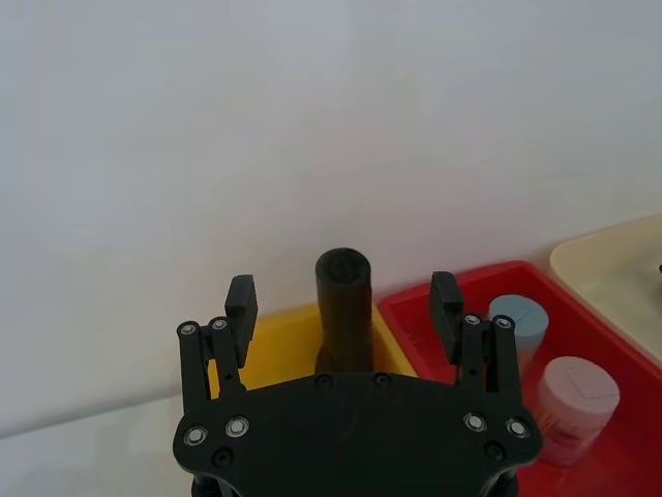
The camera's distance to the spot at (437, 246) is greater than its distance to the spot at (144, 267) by 0.08 m.
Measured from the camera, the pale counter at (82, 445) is 0.38 m away.
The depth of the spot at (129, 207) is 0.29 m.
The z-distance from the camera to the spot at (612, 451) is 0.35 m.
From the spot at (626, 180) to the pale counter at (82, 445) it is 0.63 m.
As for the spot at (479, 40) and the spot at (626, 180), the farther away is the spot at (626, 180).
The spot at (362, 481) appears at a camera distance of 0.09 m.
